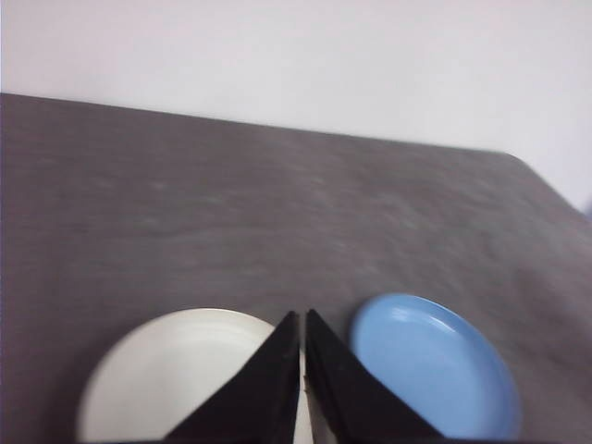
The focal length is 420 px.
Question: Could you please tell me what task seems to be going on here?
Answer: A gripper seems to be reaching toward plates on a table.

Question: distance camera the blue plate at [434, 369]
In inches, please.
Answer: 19.5 inches

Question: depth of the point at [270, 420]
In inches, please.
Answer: 3.0 inches

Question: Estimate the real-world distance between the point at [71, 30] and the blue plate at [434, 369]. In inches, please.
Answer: 25.6 inches

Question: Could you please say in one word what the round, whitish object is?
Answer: Plate

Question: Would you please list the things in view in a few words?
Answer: White plate, blue plate, dark tabletop, black gripper

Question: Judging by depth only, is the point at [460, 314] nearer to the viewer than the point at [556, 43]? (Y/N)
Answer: Y

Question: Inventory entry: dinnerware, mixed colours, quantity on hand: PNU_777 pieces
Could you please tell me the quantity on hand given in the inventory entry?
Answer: The quantity on hand is PNU_777 pieces.

